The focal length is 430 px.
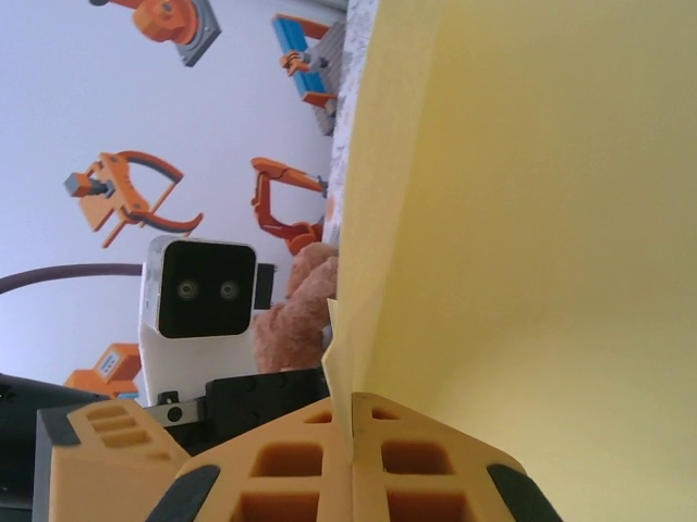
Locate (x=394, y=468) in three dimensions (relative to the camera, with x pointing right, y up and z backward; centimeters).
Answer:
(0.8, -3.6, -7.4)

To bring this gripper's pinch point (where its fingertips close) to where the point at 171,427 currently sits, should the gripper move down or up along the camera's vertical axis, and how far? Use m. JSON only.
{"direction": "down", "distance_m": 0.034}

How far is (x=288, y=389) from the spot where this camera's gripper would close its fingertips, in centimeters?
11.0

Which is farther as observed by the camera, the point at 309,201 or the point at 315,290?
the point at 309,201

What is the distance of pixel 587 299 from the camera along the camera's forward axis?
0.362 feet

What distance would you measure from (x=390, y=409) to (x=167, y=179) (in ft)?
2.100

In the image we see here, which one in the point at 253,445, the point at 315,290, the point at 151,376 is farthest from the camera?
the point at 315,290

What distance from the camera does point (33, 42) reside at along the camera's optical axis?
1.843ft

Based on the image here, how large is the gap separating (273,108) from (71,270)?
0.385 metres

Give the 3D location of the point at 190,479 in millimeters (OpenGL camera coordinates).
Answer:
(-23, -31, -61)

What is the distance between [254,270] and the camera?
195 millimetres

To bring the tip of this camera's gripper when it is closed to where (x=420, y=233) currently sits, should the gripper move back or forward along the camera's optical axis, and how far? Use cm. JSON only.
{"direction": "forward", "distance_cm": 2.8}

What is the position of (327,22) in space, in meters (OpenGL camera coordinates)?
(-0.037, 0.397, -0.710)

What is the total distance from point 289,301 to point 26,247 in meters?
0.382

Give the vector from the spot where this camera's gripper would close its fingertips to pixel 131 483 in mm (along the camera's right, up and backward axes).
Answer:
(-50, -16, -2)

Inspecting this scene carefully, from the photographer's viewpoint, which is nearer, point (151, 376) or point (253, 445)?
point (253, 445)

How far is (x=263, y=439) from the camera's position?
72mm

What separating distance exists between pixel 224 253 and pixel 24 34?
60.3cm

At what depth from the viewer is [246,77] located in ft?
2.195

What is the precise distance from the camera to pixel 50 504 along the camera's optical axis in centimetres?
9.5

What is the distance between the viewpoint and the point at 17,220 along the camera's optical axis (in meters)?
0.573

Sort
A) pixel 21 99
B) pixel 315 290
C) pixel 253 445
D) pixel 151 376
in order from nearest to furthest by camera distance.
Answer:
1. pixel 253 445
2. pixel 151 376
3. pixel 315 290
4. pixel 21 99

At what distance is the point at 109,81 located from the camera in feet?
1.967

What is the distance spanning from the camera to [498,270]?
0.391 feet

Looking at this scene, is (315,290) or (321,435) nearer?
(321,435)

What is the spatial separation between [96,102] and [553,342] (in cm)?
67.8

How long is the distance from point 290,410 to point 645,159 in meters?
0.163
